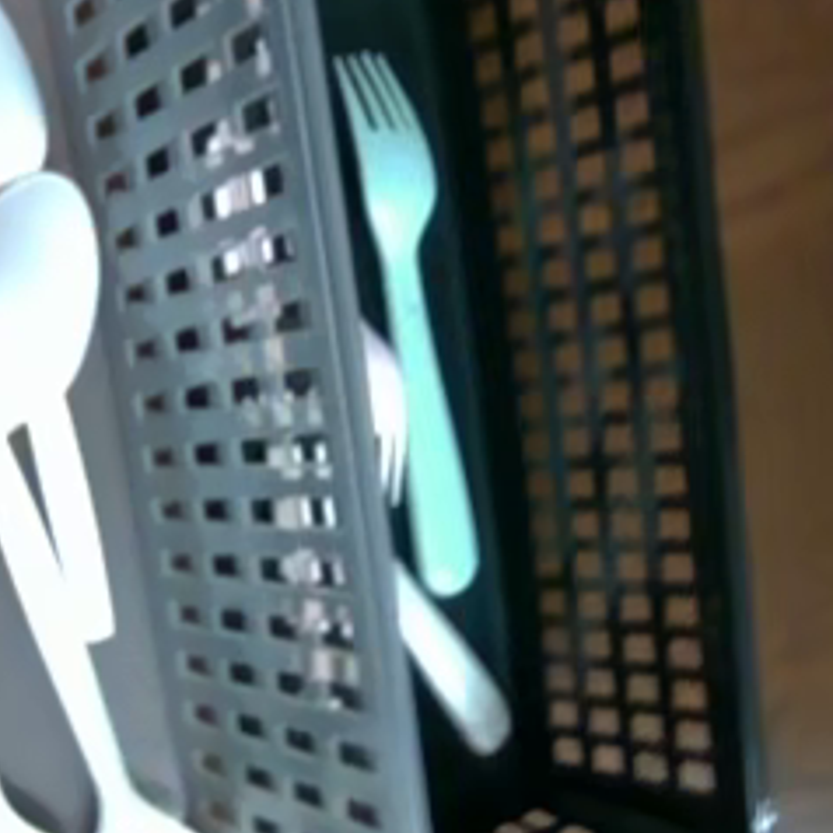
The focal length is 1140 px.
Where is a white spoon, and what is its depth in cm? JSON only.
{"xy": [12, 302], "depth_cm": 27.3}
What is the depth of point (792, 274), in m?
0.453
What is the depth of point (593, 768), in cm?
35.4
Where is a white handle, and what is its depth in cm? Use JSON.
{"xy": [456, 670], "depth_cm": 35.0}
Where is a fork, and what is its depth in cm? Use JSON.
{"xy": [376, 106], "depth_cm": 32.3}
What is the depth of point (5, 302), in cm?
27.2
